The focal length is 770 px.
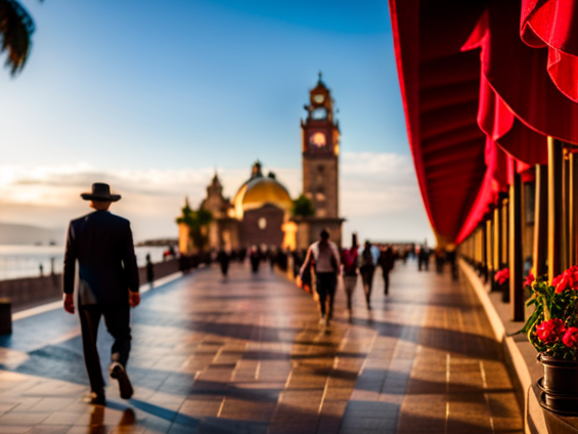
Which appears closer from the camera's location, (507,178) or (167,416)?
(167,416)

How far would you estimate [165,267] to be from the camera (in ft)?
113

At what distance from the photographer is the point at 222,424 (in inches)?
205

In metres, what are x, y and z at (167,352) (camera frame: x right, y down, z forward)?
(-1.36, 1.51, 8.62)

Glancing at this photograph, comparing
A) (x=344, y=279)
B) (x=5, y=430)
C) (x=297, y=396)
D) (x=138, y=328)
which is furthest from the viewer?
(x=344, y=279)

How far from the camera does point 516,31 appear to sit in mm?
5467

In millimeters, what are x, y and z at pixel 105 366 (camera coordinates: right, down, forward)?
(-1791, 1466, 7558)

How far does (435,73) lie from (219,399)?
13.0 ft

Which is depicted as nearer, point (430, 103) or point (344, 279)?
point (430, 103)

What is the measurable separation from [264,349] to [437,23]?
4243 millimetres

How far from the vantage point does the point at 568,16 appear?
3213mm

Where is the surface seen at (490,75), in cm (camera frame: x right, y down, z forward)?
(138, -97, 525)

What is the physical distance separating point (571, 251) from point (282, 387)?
3.32m

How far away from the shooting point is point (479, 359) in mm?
7832

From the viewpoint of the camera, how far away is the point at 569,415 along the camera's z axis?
372cm

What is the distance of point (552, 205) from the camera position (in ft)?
21.3

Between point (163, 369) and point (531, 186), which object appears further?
point (531, 186)

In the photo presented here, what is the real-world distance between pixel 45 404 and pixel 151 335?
14.9 ft

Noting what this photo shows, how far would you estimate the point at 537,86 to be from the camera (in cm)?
516

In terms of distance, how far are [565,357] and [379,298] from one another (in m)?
13.4

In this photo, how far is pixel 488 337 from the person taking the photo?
379 inches

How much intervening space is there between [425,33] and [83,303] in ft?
11.4

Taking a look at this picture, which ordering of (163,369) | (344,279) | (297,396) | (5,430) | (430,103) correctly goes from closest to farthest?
(5,430)
(297,396)
(163,369)
(430,103)
(344,279)
